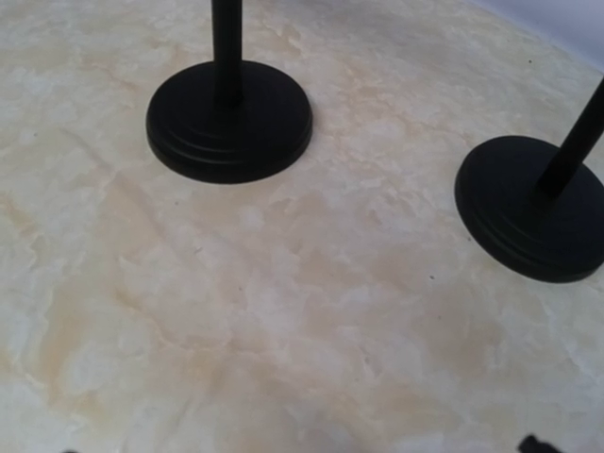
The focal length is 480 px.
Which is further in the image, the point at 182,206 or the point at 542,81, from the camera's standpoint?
the point at 542,81

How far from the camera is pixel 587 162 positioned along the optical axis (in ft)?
1.093

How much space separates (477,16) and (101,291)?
431 mm

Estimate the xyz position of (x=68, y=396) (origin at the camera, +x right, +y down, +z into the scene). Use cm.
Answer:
(-10.9, 8.1, 20.9)

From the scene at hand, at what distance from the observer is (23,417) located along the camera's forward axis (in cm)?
20.0

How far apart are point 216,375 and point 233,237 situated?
80 millimetres

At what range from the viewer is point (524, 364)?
0.235 meters

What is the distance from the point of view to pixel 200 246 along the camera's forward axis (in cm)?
26.5

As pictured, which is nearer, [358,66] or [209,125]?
[209,125]

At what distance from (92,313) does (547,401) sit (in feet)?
0.786

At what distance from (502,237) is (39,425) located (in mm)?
265

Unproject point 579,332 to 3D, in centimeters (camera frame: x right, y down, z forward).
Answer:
(16.1, 6.0, 24.8)

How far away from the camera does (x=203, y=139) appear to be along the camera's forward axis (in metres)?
0.293

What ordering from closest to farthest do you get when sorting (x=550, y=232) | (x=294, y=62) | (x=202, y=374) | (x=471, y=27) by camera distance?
1. (x=202, y=374)
2. (x=550, y=232)
3. (x=294, y=62)
4. (x=471, y=27)

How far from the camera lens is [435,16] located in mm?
439

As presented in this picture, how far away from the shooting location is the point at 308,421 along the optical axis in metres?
0.213

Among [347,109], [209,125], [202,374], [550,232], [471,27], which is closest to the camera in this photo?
[202,374]

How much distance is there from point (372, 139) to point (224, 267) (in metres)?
0.140

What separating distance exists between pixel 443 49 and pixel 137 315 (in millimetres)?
337

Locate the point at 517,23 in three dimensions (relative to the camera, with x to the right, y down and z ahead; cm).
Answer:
(24.3, -22.6, 48.1)

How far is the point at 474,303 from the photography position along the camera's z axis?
0.255 m

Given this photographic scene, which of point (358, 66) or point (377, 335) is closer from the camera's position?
point (377, 335)

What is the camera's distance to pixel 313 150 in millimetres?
315
